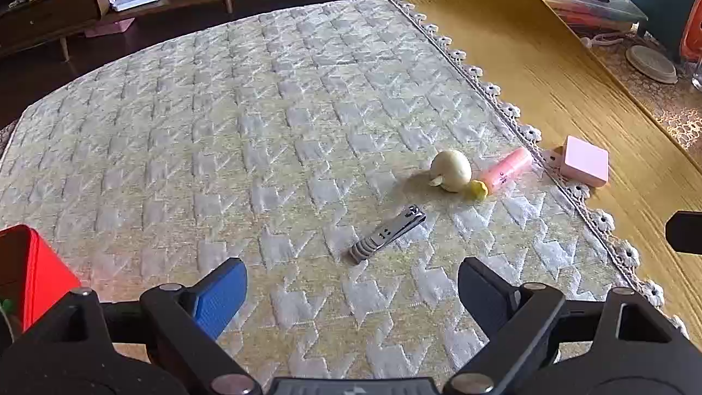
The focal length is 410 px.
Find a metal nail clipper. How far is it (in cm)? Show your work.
Location: (410, 217)
Endpoints: (351, 256), (421, 209)
Size in pixels = √((421 − 351)² + (256 − 209)²) = 84 px
Real size ≈ 5.6 cm
Distance from the camera = focal length × real size ÷ size in pixels = 410 × 5.6 ÷ 84 = 27.3 cm
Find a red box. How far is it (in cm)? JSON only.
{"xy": [13, 261], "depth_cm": 20.3}
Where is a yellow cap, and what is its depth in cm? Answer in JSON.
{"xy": [477, 188], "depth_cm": 28.1}
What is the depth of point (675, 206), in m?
0.273
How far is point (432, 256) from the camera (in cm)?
25.5
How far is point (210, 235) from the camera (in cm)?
26.7
